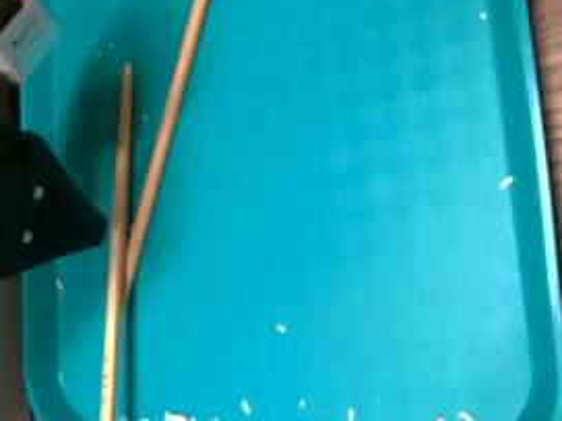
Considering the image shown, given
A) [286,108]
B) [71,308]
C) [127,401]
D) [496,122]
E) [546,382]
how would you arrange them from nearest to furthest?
[546,382], [496,122], [286,108], [127,401], [71,308]

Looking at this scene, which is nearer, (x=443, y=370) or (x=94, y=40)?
(x=443, y=370)

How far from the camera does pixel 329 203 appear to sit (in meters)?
0.315

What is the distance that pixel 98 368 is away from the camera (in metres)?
0.380

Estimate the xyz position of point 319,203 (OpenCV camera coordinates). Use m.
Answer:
(0.017, -0.003, 0.317)

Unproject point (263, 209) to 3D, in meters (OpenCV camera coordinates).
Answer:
(-0.009, -0.001, 0.332)

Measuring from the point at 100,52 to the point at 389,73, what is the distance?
0.188m

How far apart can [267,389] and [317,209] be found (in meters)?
0.089

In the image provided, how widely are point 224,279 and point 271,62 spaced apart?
112 millimetres

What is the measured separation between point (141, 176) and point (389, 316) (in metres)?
0.163

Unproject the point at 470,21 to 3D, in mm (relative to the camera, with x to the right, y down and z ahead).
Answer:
(79, -79, 289)

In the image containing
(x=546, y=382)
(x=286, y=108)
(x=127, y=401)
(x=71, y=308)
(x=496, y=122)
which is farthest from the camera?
(x=71, y=308)

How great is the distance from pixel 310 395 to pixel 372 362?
35 mm

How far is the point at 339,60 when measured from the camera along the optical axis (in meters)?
0.318

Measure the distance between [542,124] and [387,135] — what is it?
0.219 feet

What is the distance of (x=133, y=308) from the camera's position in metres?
0.370

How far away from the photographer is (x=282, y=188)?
1.076ft

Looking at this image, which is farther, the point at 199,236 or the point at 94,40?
the point at 94,40

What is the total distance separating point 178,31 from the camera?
37.1cm

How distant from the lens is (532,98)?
26.1 centimetres

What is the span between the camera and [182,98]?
1.196ft

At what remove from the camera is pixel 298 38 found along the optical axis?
0.331 metres

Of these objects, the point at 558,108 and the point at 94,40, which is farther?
the point at 94,40
